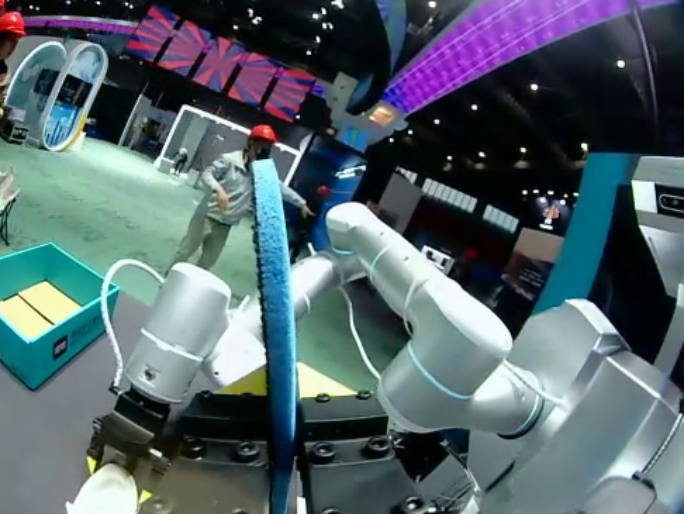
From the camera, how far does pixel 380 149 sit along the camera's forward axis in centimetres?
634.8

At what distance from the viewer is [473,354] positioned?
0.307 m

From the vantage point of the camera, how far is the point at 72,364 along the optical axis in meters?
0.446

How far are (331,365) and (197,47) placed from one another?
7172mm

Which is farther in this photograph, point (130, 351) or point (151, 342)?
point (130, 351)

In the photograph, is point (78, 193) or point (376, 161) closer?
point (78, 193)

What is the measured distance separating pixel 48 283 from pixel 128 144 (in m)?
7.146

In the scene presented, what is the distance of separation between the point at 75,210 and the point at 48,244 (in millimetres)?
3171

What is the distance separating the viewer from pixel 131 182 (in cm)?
473.0

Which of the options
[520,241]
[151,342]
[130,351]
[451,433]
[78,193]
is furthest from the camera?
[520,241]

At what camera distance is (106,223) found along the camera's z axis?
110.03 inches

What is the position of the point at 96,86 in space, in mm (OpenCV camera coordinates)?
(-4595, -3393, 3558)

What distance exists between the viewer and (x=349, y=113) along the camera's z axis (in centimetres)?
613.5

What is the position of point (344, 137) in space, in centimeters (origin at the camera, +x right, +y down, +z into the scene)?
(10.1, -266.4, 629.7)

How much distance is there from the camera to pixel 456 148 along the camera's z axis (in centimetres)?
618.9

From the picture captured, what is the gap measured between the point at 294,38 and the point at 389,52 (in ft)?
7.652

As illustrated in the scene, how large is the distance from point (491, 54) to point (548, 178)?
10.759ft

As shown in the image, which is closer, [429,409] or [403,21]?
[429,409]

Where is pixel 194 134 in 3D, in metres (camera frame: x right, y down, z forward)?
(-3.352, -2.902, 5.928)

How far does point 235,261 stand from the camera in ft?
13.567

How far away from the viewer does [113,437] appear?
0.784 ft

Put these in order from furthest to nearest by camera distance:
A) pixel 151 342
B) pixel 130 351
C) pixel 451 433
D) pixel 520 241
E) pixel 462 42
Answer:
1. pixel 520 241
2. pixel 462 42
3. pixel 451 433
4. pixel 130 351
5. pixel 151 342

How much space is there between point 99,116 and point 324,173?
584.8cm
